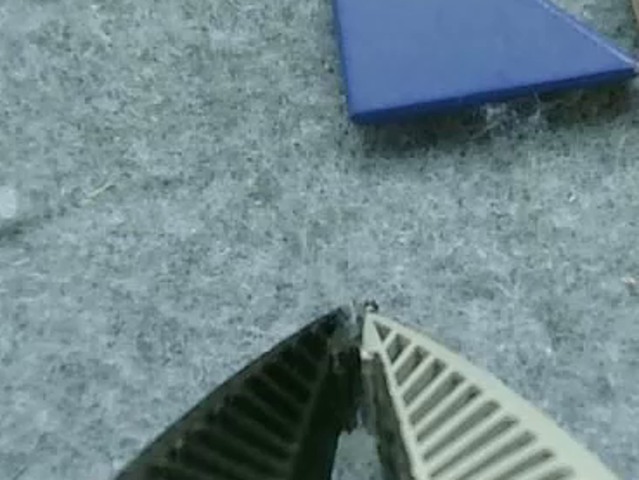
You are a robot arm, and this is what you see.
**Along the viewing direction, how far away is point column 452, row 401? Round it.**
10 centimetres

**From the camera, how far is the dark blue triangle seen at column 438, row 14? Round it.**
12 centimetres

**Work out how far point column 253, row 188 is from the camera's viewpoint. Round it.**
14 centimetres

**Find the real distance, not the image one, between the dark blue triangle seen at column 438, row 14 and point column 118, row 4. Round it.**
6 centimetres

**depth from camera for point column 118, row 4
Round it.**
14 centimetres

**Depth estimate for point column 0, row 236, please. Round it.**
15 centimetres

